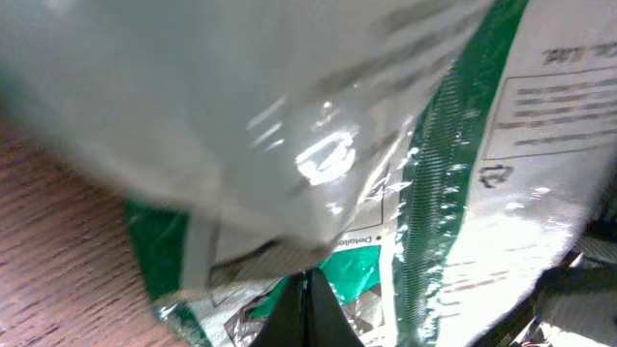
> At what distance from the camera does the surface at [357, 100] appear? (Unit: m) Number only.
0.076
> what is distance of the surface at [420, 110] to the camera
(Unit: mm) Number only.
84
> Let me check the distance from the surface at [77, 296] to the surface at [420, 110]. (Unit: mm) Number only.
91
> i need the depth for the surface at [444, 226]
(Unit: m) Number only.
0.105
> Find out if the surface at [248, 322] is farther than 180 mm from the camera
No.
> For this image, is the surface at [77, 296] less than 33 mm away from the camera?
No.
